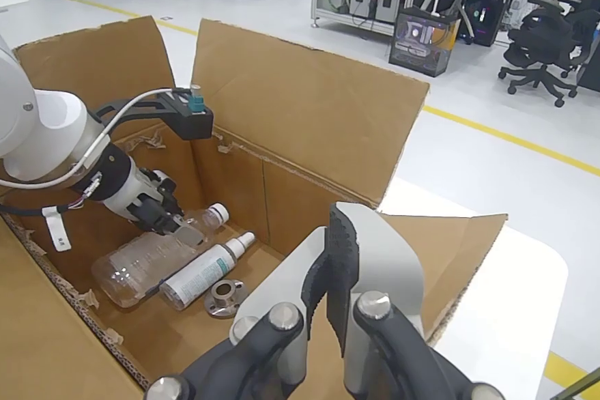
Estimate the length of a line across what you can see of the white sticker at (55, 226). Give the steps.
True size: about 3.6 cm
Edges: (49, 207), (64, 251)
Size in pixels = sqrt((64 - 49)^2 + (251 - 207)^2) = 46 px
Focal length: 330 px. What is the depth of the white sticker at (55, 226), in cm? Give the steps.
Depth = focal length * true size / size in pixels = 330 * 3.6 / 46 = 25.8 cm
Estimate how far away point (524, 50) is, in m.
2.589
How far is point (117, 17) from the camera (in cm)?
336.7
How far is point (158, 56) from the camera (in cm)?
35.8
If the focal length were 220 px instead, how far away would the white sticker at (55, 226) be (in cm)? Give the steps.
Depth = focal length * true size / size in pixels = 220 * 3.6 / 46 = 17.2 cm
